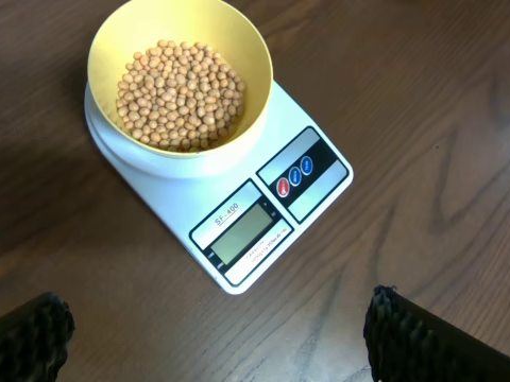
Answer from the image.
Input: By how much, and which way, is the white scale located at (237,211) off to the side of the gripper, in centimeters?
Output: 1.4 cm to the right, more or less.
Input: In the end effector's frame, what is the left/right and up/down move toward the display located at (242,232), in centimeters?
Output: To line the gripper up with the display located at (242,232) in its own frame, it should move 1.8 cm to the right and 7.4 cm down.
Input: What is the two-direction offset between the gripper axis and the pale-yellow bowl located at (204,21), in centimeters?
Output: It's 1.2 cm to the left and 7.3 cm up in the gripper's frame.
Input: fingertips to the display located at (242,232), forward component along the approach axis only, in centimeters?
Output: Around 15.6 cm to go.
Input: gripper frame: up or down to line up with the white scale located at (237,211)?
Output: To aim directly at the white scale located at (237,211), the end effector must shift, in its own frame, down.
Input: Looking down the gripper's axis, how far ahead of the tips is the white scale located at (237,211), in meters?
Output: Approx. 0.164 m.
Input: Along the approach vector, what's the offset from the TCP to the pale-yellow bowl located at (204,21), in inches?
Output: 8.4 in in the pointing direction.
